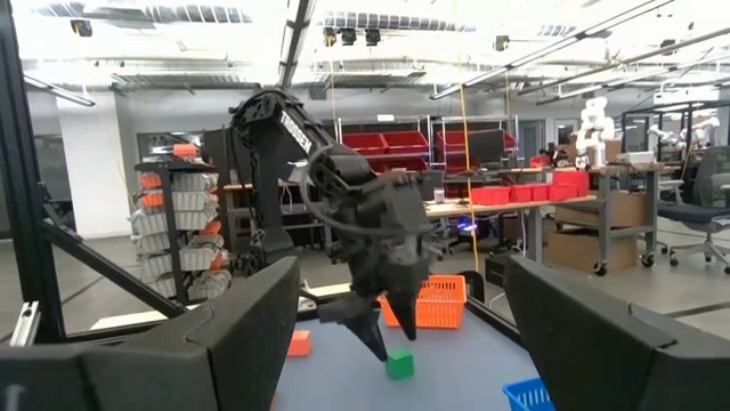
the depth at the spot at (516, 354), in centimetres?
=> around 53.3 centimetres
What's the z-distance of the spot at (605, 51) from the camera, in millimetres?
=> around 4829 millimetres
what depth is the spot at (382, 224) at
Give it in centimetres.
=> around 44.9 centimetres
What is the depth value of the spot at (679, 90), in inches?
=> around 193.8 inches
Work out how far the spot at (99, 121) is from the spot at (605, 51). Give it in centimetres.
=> around 671.2 centimetres
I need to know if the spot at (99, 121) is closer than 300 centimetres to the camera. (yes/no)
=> no
